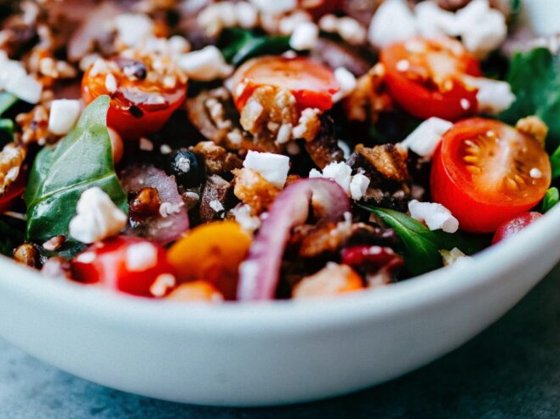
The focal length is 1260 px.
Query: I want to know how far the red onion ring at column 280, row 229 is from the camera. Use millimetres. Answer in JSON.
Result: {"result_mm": 268}
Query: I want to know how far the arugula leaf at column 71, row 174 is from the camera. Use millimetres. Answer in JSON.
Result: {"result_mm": 292}
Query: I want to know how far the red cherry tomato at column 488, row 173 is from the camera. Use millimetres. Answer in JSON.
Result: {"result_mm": 296}
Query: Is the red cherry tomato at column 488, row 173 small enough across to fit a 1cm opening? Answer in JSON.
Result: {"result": false}
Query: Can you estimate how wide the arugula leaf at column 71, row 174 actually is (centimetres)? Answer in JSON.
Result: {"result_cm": 2.4}
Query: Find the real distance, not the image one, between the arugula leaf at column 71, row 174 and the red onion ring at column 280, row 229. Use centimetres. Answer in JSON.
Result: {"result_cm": 5.4}
